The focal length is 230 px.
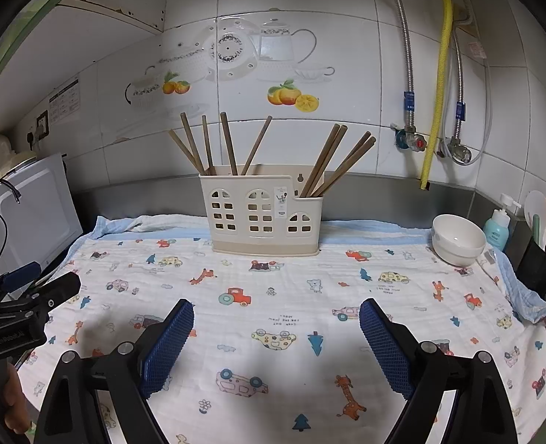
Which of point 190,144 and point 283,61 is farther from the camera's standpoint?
point 283,61

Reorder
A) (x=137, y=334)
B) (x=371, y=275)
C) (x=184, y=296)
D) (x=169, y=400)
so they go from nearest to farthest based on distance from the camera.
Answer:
1. (x=169, y=400)
2. (x=137, y=334)
3. (x=184, y=296)
4. (x=371, y=275)

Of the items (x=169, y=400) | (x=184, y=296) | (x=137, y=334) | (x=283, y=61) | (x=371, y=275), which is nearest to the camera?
(x=169, y=400)

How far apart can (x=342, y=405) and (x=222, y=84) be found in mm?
533

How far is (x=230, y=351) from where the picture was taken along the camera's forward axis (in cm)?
22.1

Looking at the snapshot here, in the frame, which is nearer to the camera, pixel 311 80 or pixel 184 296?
pixel 184 296

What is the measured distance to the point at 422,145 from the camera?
1.130 feet

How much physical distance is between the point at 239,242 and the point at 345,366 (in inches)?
10.14

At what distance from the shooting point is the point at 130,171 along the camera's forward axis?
18.70 inches

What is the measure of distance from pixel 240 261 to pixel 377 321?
0.30 metres

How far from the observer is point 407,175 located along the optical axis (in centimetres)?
44.6

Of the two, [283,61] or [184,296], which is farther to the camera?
[283,61]

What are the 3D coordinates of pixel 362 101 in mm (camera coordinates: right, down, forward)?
(178, -247, 387)

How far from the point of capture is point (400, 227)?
0.46 metres

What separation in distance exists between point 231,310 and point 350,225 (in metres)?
0.31

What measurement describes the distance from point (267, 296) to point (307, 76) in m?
0.40

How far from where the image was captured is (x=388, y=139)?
16.40 inches

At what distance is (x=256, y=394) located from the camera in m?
0.17

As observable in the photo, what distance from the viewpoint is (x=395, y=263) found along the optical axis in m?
0.35

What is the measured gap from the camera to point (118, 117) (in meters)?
0.41

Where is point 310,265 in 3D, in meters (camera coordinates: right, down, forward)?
(0.061, 0.069, 0.359)

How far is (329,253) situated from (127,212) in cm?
48.8

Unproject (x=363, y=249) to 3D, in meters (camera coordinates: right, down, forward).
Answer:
(0.166, 0.049, 0.394)
